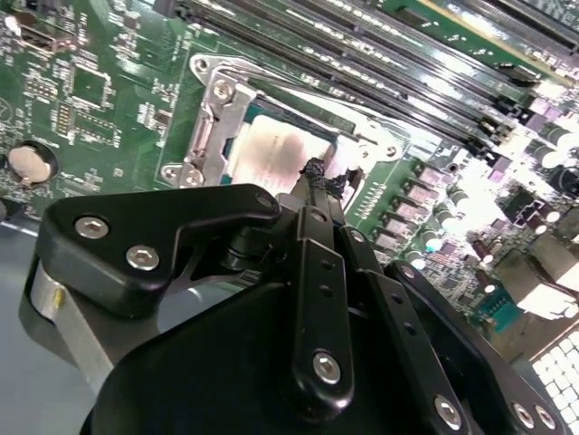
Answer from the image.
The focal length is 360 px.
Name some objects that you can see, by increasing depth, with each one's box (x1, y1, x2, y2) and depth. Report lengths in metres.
green motherboard: [0, 0, 579, 334]; 0.153 m
metal CPU socket bracket: [161, 53, 403, 188]; 0.155 m

